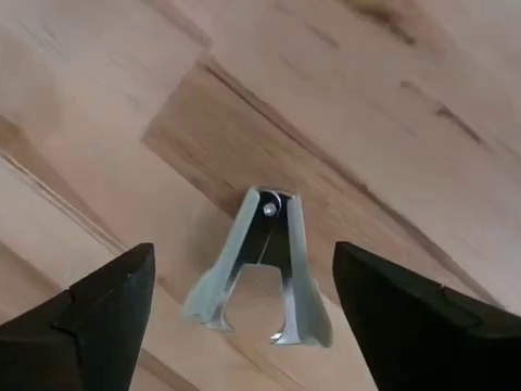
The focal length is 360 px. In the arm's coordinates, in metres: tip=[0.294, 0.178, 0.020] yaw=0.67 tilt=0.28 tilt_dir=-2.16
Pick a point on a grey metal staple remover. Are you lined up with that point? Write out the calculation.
Grey metal staple remover: pixel (270, 241)
Where the gripper would land: (251, 239)
Error right in the picture ≈ 0.006 m
Error up in the picture ≈ -0.001 m
Picture right, in the arm's axes = (cos(yaw), sin(yaw)) = (cos(0.67), sin(0.67)) = (0.784, 0.621)
Picture up, in the arm's axes = (-sin(yaw), cos(yaw)) = (-0.621, 0.784)
Move = error right * picture right + error up * picture up = 0.006 * (0.784, 0.621) + (-0.001) * (-0.621, 0.784) = (0.005, 0.003) m
Goal = tip + move = (0.294, 0.178) + (0.005, 0.003) = (0.299, 0.181) m
Length of the move = sqrt(0.005^2 + 0.003^2) = 0.006 m
Lined up (within 0.02 m)? 0.006 < 0.02, so yes
